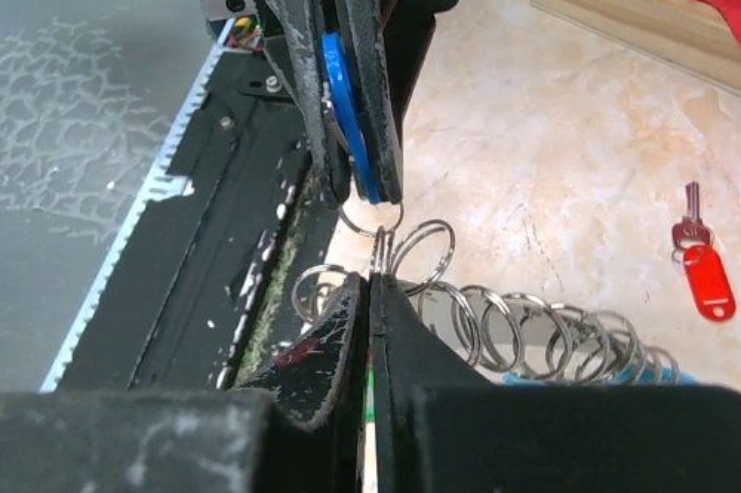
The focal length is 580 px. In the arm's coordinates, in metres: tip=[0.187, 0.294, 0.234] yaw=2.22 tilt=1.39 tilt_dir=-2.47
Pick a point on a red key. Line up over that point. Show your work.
Red key: pixel (704, 268)
Going straight down, the gripper lands at: (437, 425)
Offset right in the picture ≈ 0.170 m
Offset up in the picture ≈ 0.087 m
Picture right, in the arm's axes = (cos(yaw), sin(yaw)) = (cos(2.22), sin(2.22)) = (-0.605, 0.797)
Picture up, in the arm's axes = (-sin(yaw), cos(yaw)) = (-0.797, -0.605)
Move = offset right × picture right + offset up × picture up = 0.170 × (-0.605, 0.797) + 0.087 × (-0.797, -0.605) = (-0.172, 0.083) m
New position = tip + move = (0.187, 0.294) + (-0.172, 0.083) = (0.015, 0.377) m
Distance to move = √((-0.172)² + 0.083²) = 0.191 m
Lined up before the move (within 0.02 m)? 0.191 ≥ 0.02, so no
